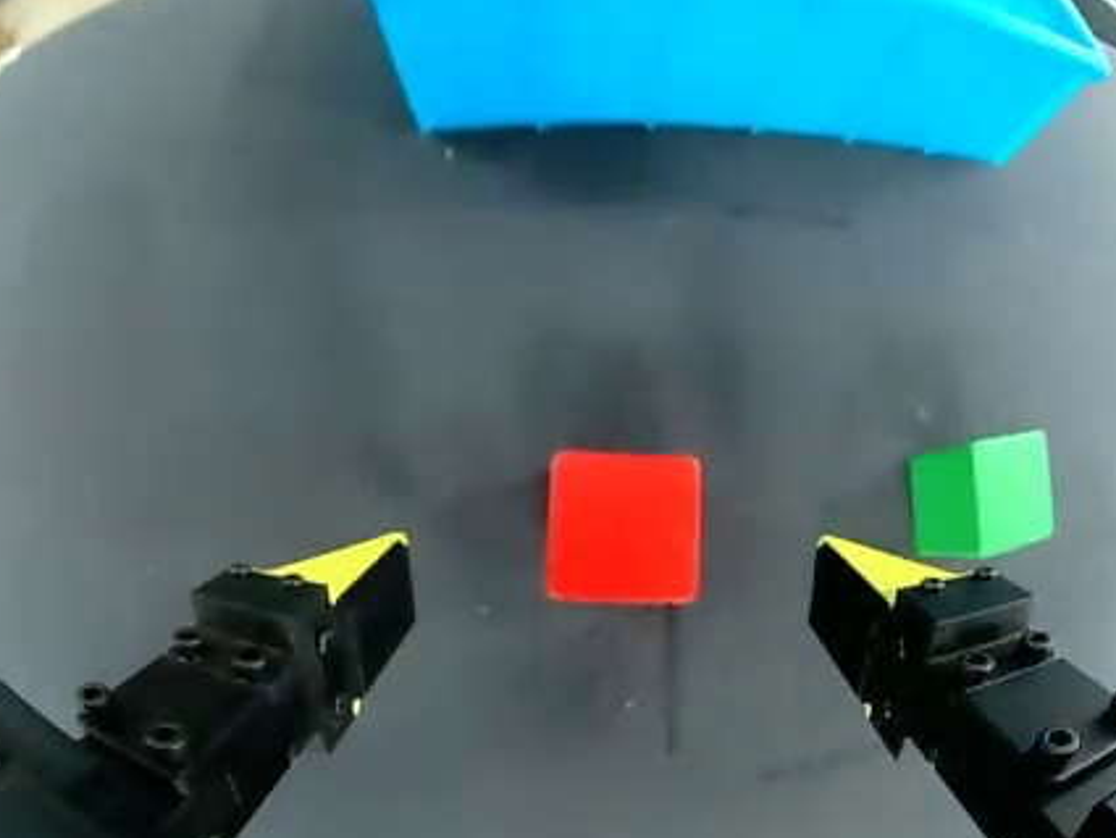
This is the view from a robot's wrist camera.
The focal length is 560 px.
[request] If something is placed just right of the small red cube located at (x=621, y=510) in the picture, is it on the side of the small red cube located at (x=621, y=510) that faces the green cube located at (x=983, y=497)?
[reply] Yes
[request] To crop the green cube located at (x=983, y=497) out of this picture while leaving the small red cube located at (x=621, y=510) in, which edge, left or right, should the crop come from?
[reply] Right
